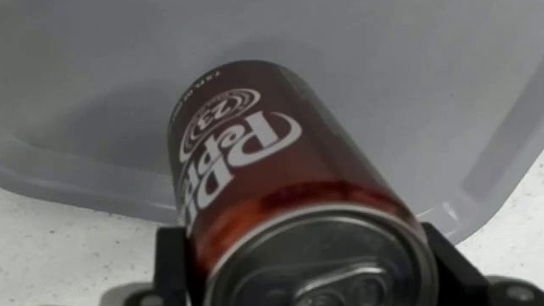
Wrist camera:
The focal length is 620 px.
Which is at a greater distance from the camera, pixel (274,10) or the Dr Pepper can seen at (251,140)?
pixel (274,10)
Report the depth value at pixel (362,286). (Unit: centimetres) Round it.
15
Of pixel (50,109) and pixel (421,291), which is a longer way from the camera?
pixel (50,109)
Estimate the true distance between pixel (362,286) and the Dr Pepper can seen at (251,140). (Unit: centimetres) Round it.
5
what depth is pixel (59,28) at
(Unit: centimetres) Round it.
27
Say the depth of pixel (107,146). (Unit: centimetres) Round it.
31
